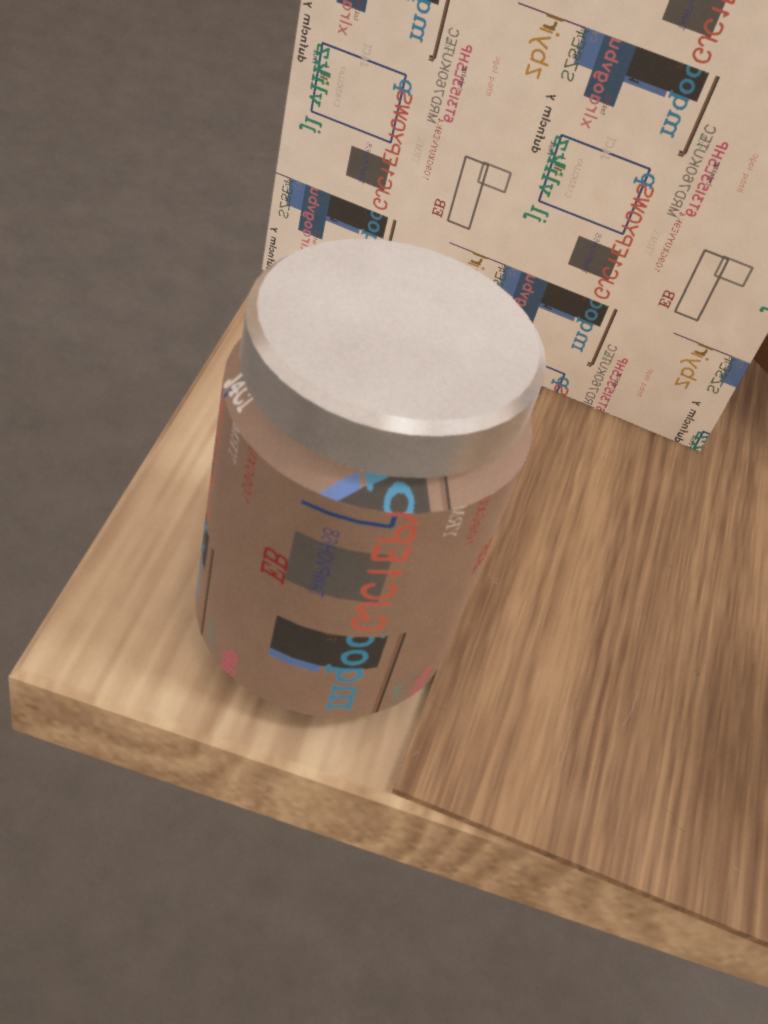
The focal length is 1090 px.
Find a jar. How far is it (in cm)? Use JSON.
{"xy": [360, 471], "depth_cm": 20.8}
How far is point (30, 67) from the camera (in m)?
2.203
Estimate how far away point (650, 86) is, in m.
0.299
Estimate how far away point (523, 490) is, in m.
0.337
